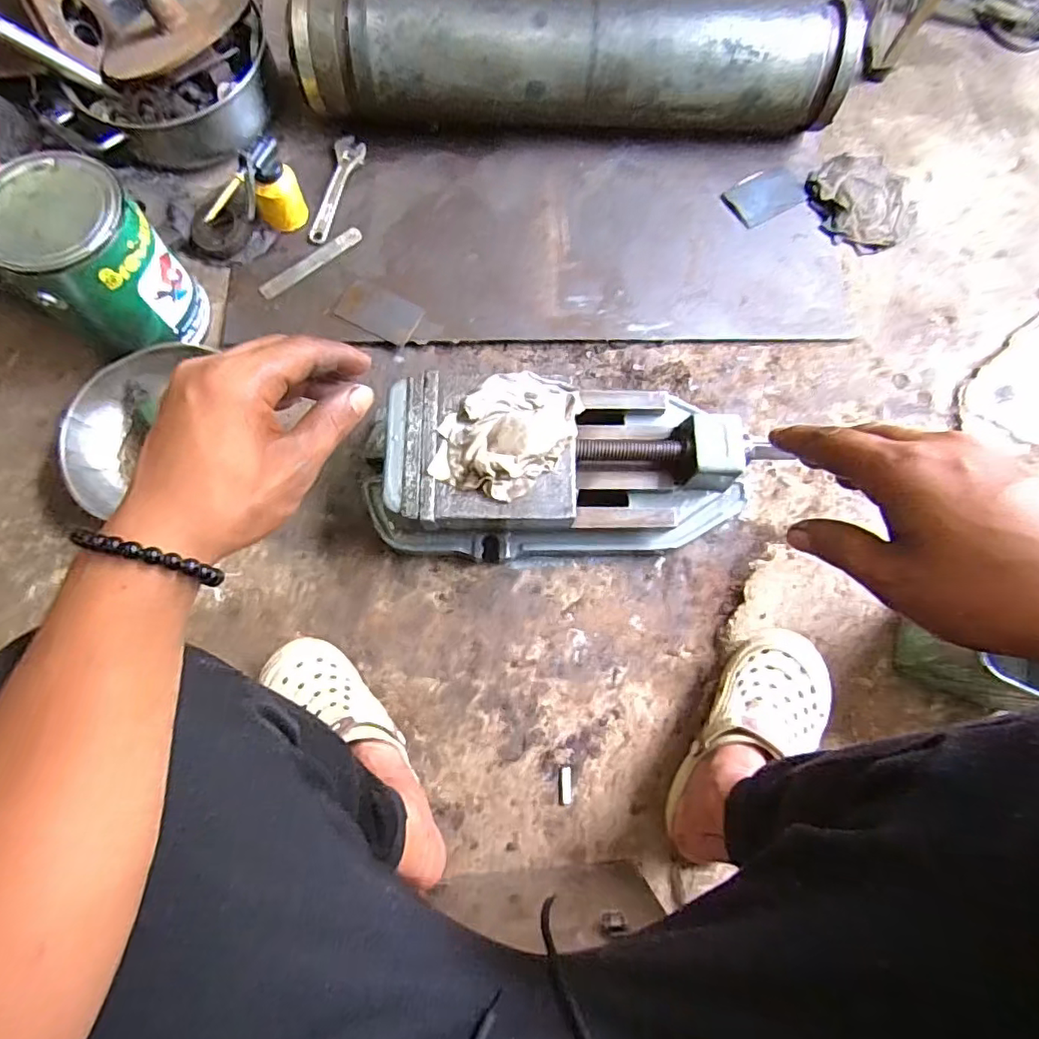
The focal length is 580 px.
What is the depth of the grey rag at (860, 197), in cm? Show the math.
Edge pixels: (809, 203), (914, 203)
True size ≈ 16.8 cm
Apparent size = 914 - 809 = 105 px
Depth = focal length * true size / apparent size = 580 * 16.8 / 105 = 92.8 cm
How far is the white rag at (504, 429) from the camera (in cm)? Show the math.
Edge pixels: (530, 371), (486, 497)
True size ≈ 15.4 cm
Apparent size = sqrt((530 - 486)^2 + (497 - 371)^2) = 133 px
Depth = focal length * true size / apparent size = 580 * 15.4 / 133 = 67.2 cm
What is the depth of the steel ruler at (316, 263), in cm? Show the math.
Edge pixels: (261, 296), (360, 231)
True size ≈ 16.9 cm
Apparent size = sqrt((360 - 261)^2 + (296 - 231)^2) = 118 px
Depth = focal length * true size / apparent size = 580 * 16.9 / 118 = 83.1 cm
